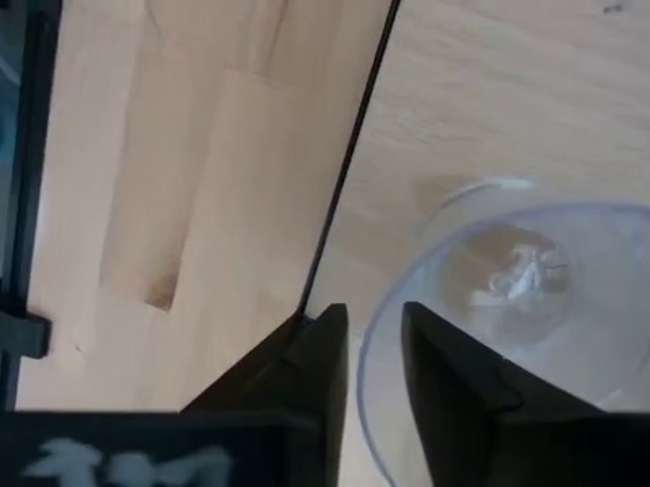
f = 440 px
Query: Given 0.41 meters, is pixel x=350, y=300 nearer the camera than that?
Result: yes
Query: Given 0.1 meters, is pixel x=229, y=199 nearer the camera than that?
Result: no
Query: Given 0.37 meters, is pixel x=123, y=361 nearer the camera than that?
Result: yes
